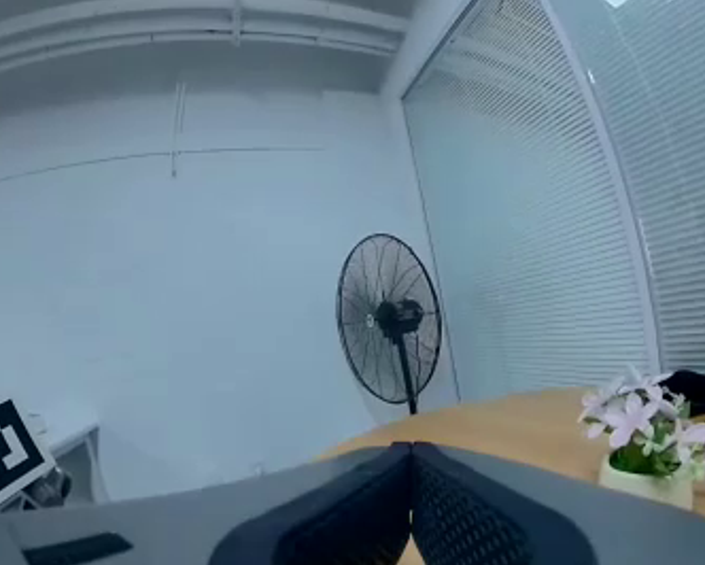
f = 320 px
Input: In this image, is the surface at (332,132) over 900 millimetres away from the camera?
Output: yes
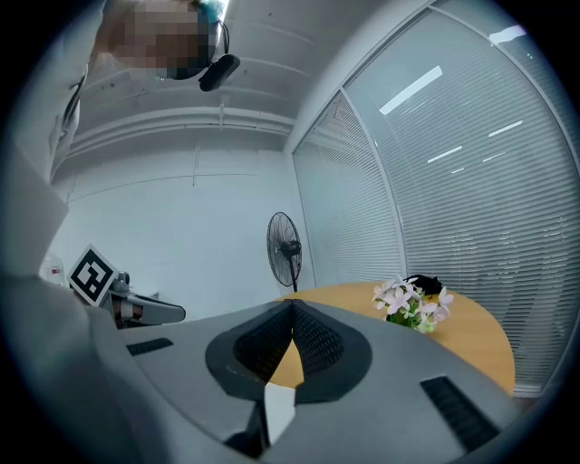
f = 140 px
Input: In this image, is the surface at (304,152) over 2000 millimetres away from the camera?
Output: no
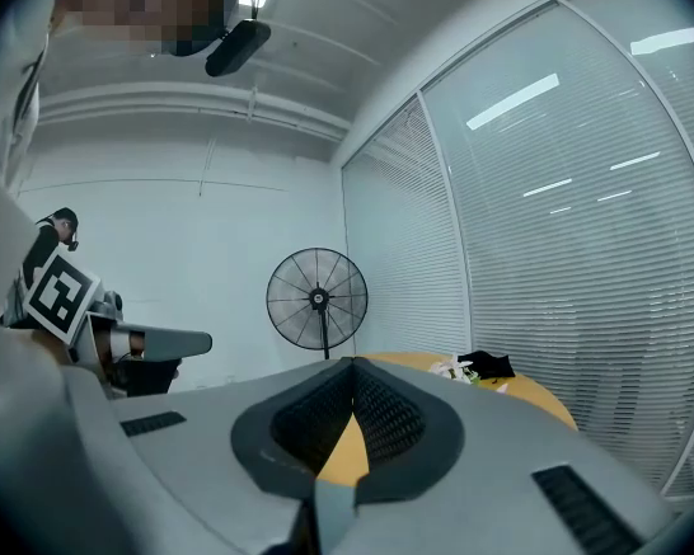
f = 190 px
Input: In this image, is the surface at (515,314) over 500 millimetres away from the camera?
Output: yes
